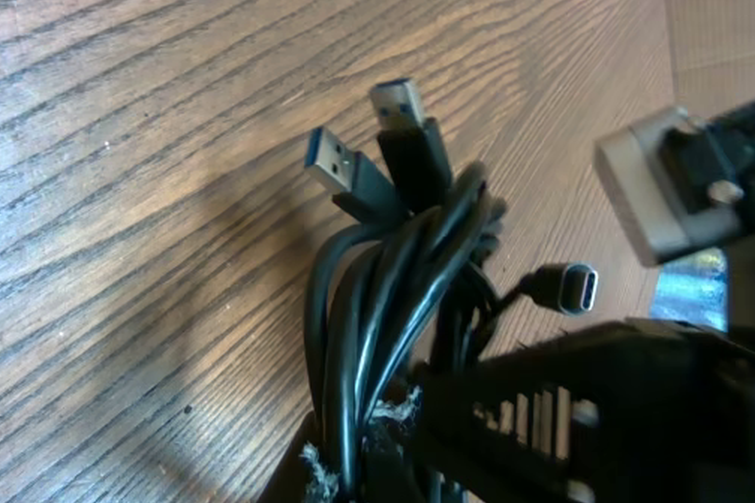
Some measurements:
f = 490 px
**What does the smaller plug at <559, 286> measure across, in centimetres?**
approximately 1.5 centimetres

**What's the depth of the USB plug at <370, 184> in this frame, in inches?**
approximately 5.5 inches

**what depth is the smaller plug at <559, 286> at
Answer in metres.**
approximately 0.150 metres

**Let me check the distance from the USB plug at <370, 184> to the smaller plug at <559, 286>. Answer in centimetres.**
approximately 6.6 centimetres

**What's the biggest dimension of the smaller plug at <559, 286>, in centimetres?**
approximately 2.2 centimetres

